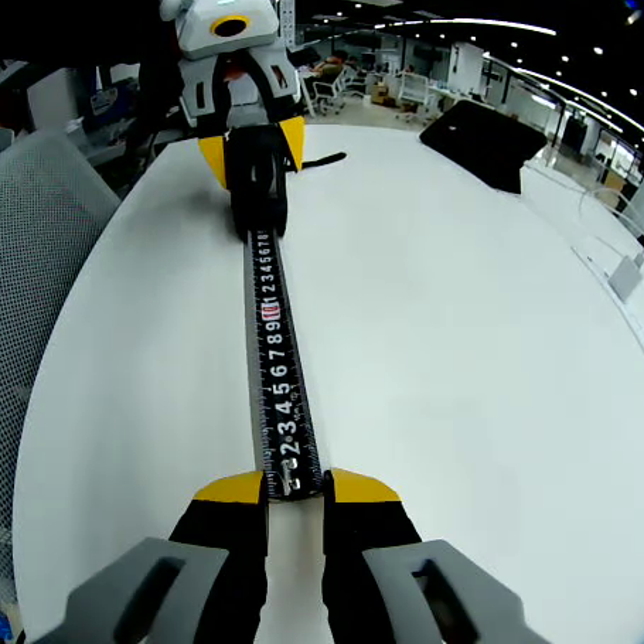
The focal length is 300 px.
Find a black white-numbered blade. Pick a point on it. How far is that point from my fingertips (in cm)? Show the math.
Where the fingertips would meet: pixel (305, 460), depth ≈ 12.5 cm
Black white-numbered blade: pixel (292, 467), depth ≈ 11.5 cm
Ahead = object depth - fingertip depth = 11.5 - 12.5 = -1.0 cm
Right of the fingertips ≈ -0.6 cm
Down from the fingertips ≈ -0.2 cm
Straight-line distance = √(ahead² + right² + down²) = √((-1.0)² + (-0.6)² + (-0.2)²) = 1.2 cm
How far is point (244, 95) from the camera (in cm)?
96.7
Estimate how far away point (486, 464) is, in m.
0.121
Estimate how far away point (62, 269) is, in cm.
23.5
